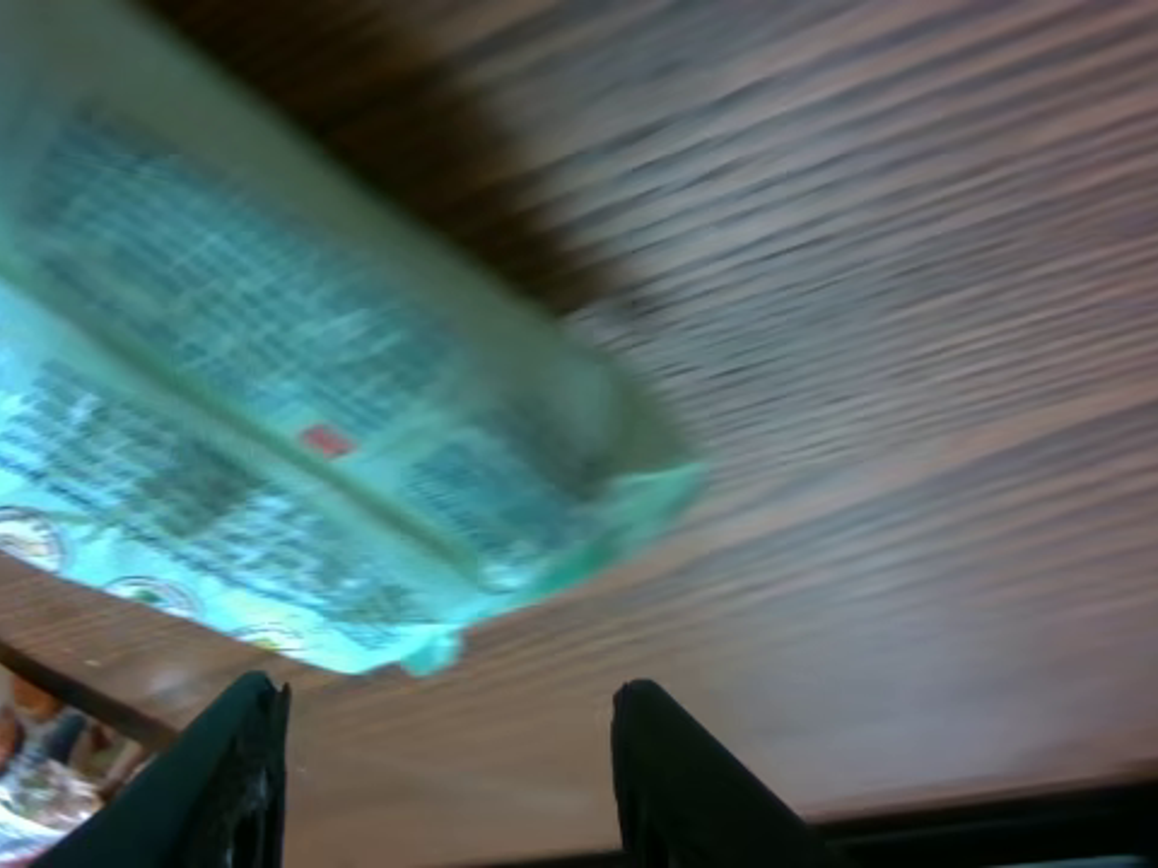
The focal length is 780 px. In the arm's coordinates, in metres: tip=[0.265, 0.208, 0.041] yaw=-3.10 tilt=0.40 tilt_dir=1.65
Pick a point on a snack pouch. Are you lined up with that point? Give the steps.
Snack pouch: pixel (78, 314)
Going straight down, the gripper lands at: (468, 603)
Gap right in the picture ≈ -0.039 m
Gap up in the picture ≈ 0.043 m
Picture right, in the arm's axes = (cos(yaw), sin(yaw)) = (cos(-3.10), sin(-3.10)) = (-0.999, -0.042)
Picture up, in the arm's axes = (-sin(yaw), cos(yaw)) = (0.042, -0.999)
Move = gap right × picture right + gap up × picture up = -0.039 × (-0.999, -0.042) + 0.043 × (0.042, -0.999) = (0.041, -0.041) m
Target = tip + move = (0.265, 0.208) + (0.041, -0.041) = (0.306, 0.167) m
Distance to move = √(0.041² + (-0.041)²) = 0.058 m
Lined up (within 0.02 m)? 0.058 ≥ 0.02, so no
